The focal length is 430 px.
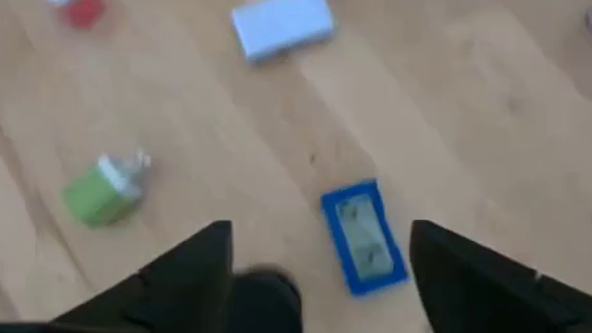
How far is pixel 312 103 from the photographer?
11.22 inches

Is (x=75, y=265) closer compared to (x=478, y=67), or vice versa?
(x=75, y=265)

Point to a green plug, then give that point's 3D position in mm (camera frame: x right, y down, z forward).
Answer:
(103, 188), at (-112, 13, 243)

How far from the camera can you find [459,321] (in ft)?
0.28

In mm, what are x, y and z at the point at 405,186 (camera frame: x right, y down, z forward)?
(69, 12, 274)

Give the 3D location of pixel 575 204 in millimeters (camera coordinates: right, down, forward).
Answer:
(174, 24, 272)

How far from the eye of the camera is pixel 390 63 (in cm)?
29.1

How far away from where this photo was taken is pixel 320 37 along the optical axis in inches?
11.17

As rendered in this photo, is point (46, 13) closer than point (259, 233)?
No

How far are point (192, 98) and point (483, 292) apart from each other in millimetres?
243

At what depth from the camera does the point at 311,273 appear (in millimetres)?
263

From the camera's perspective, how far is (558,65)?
0.953 feet

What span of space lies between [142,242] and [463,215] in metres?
0.20

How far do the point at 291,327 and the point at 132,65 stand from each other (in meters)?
0.21

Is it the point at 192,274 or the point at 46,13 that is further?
the point at 46,13

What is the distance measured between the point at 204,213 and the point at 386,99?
0.14 m

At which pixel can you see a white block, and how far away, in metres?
(283, 21), 0.279 metres

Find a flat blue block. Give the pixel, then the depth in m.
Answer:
[363, 238], 0.254 m

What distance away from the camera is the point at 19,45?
0.29 metres

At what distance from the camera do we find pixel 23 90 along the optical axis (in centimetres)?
28.6
